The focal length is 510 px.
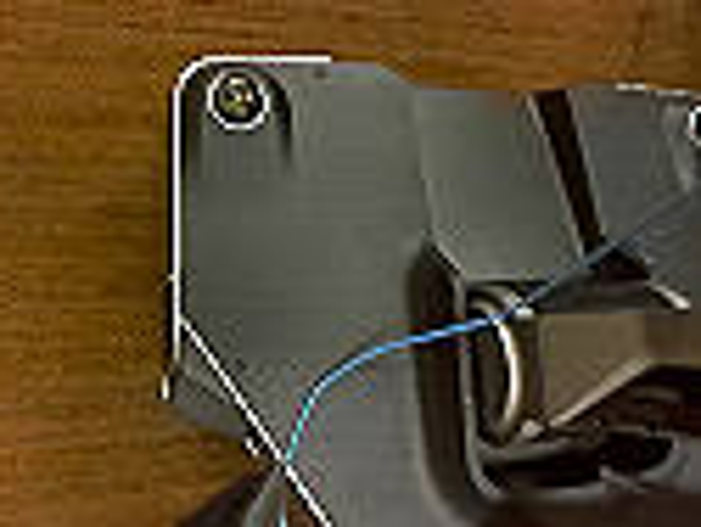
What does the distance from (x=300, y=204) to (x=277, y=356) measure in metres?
0.14

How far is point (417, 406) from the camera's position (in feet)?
1.39

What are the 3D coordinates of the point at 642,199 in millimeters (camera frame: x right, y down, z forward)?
(327, -73, 569)

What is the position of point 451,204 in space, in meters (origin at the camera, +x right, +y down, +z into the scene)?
(0.105, -0.061, 0.530)

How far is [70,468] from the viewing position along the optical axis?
654mm

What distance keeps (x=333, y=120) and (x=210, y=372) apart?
25.9 centimetres

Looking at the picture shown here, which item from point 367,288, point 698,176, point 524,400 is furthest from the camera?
point 698,176

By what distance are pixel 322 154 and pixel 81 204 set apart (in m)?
0.37

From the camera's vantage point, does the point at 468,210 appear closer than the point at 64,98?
Yes

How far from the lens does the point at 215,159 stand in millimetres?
453

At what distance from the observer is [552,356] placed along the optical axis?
353 mm

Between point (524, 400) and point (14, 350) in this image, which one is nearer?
point (524, 400)

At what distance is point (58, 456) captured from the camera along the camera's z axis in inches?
26.00

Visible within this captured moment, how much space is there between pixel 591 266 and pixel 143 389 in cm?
55.3

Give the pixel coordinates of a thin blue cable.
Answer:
(417,344)

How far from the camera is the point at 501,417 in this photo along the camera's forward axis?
0.37 metres

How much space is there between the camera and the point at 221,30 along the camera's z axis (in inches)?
27.42

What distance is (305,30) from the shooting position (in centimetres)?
74.0
